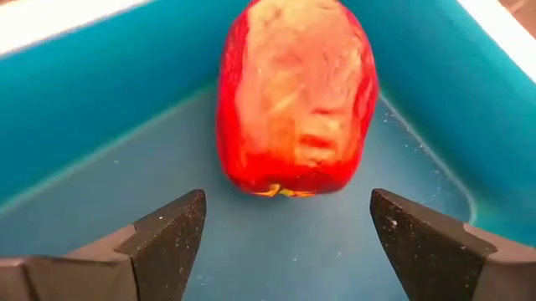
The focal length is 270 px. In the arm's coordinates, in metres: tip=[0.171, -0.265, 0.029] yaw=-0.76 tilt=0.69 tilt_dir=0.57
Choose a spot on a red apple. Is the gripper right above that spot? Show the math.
Red apple: at (295, 95)
Spot straight below the gripper: (268, 209)
Gap right in the picture ≈ -0.003 m
Gap up in the picture ≈ 0.037 m
Picture right, in the arm's axes = (cos(yaw), sin(yaw)) = (cos(-0.76), sin(-0.76)) = (0.725, -0.689)
Picture up, in the arm's axes = (-sin(yaw), cos(yaw)) = (0.689, 0.725)
Move = gap right · picture right + gap up · picture up = -0.003 · (0.725, -0.689) + 0.037 · (0.689, 0.725) = (0.023, 0.029) m
Goal = tip + move = (0.171, -0.265) + (0.023, 0.029) = (0.194, -0.236) m
Distance to move = √(0.023² + 0.029²) = 0.037 m
Lined up (within 0.02 m)? 0.037 ≥ 0.02, so no
